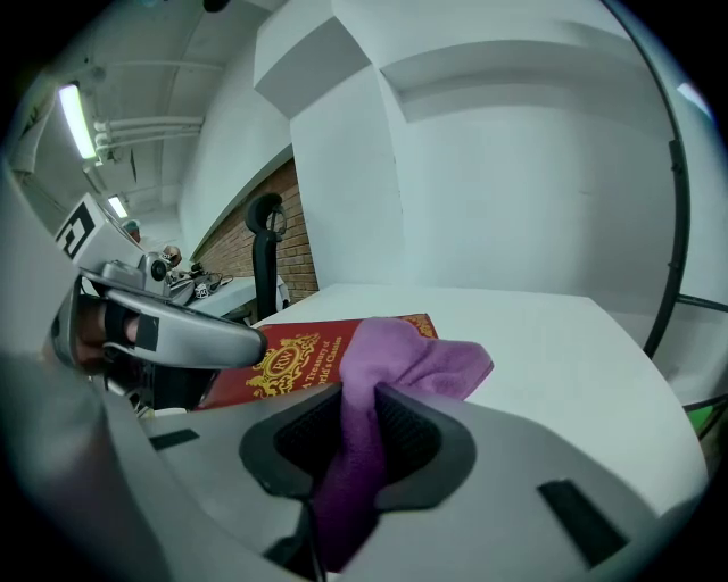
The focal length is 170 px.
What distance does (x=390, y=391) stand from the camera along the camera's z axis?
0.293 feet

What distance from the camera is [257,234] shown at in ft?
1.529

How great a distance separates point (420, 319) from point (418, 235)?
1.012 ft

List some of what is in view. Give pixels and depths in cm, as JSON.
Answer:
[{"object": "book", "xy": [297, 351], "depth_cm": 19.4}, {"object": "cloth", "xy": [422, 360], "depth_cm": 11.8}]

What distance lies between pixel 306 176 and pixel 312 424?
72.5 centimetres

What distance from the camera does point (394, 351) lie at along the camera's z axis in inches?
4.54

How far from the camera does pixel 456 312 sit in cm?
32.8

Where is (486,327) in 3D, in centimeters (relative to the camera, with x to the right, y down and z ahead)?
(21.4, 5.8, 26.0)

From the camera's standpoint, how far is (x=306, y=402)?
74mm

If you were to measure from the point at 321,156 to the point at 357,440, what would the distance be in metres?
0.709

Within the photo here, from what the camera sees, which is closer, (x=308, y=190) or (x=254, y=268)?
(x=254, y=268)

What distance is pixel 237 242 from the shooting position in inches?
56.83

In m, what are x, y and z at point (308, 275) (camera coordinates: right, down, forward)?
(-0.342, -0.118, 1.036)

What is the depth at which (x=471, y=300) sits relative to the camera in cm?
35.7

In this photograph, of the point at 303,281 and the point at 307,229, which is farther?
the point at 303,281

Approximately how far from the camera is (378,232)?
492 mm

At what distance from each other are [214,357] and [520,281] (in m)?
0.565

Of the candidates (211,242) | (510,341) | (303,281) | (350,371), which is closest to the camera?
(350,371)
